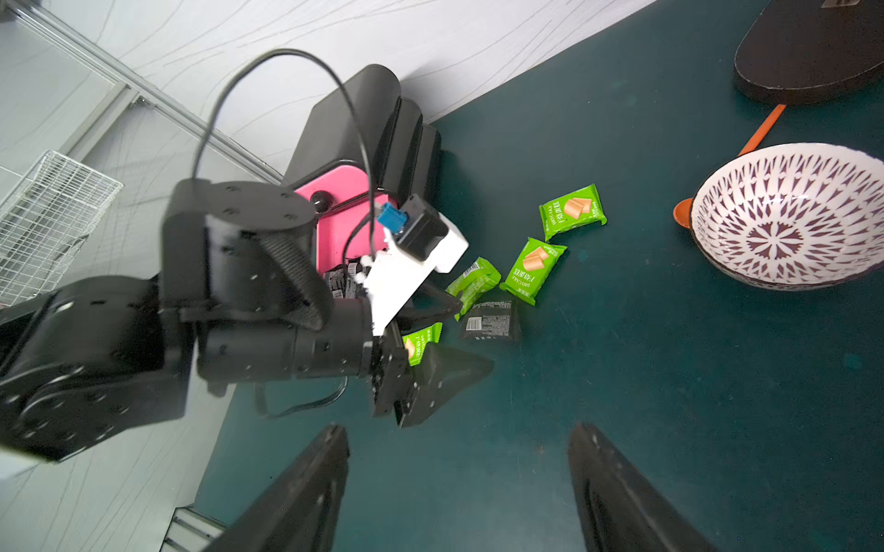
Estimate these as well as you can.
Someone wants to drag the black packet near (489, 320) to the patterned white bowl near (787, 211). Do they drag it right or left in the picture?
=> right
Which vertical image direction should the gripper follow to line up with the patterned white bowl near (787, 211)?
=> up
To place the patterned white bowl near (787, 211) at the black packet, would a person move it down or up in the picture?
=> down
